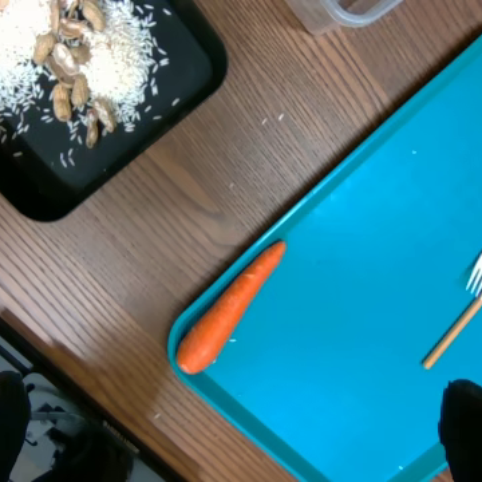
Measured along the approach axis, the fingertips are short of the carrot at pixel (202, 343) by 8.5 in.
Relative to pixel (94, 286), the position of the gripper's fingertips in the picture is lower.
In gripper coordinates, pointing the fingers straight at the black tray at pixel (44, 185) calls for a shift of 5.9 in left and 1.5 in down.
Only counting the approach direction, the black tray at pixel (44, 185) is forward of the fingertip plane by 10.1 in.
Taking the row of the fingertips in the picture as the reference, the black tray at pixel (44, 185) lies above it.
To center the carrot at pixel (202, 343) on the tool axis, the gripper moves 1.1 in left and 6.3 in down.
